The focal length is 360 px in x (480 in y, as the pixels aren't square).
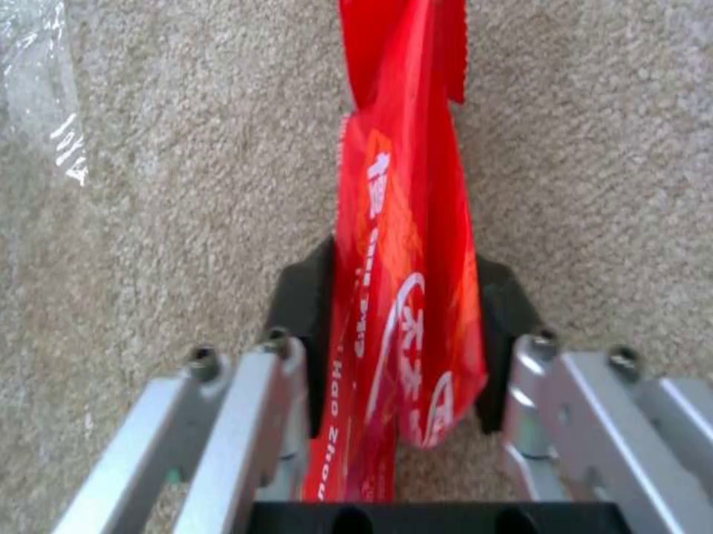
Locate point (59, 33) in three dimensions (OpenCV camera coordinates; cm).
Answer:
(-17.0, -10.0, 20.6)

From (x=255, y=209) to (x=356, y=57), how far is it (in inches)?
2.74

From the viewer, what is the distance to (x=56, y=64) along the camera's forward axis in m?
0.202

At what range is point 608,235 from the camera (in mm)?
119

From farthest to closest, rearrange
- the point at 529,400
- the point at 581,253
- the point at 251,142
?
the point at 251,142 → the point at 581,253 → the point at 529,400

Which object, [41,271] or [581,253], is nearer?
[581,253]

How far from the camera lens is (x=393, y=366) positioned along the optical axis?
0.281 feet

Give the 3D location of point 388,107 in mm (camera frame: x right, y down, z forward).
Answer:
(8, -32, 97)

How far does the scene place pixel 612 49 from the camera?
12.9 cm

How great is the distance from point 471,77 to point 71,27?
221 millimetres

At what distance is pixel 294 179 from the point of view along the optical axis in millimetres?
153

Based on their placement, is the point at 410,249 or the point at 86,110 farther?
the point at 86,110

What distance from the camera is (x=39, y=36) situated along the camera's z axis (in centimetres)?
20.9

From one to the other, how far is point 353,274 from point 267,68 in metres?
0.102

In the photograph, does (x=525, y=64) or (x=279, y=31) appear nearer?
(x=525, y=64)

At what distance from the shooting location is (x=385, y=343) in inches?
3.37

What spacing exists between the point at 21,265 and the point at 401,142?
0.207 metres

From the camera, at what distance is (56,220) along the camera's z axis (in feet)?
0.601

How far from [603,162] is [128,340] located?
197 millimetres

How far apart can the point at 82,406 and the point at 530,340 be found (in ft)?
0.606

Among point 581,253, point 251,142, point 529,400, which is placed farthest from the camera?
point 251,142

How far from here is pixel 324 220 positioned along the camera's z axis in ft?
0.478

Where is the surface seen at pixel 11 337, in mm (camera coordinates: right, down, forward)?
(-171, 26, 178)
